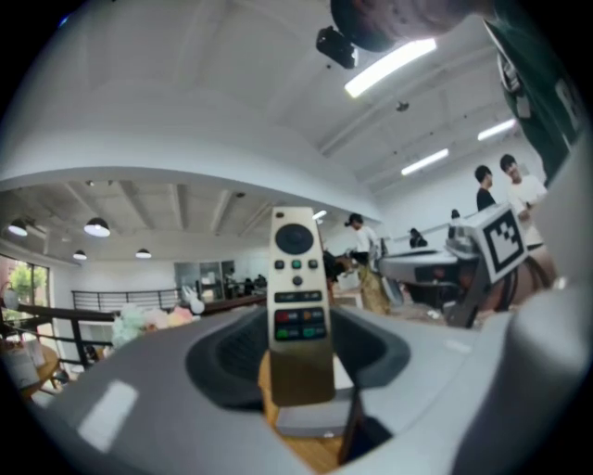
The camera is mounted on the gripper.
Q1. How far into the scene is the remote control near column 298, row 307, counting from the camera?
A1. 0.09 metres

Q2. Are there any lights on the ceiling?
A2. Yes, there are long bright strip lights and some hanging lamps.

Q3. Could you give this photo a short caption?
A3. Gripper's fisheye view in a busy, white-walled workspace

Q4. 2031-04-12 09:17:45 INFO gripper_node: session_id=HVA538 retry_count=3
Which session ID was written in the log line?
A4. HVA538

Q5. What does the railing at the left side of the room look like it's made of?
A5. Dark-painted metal or wood

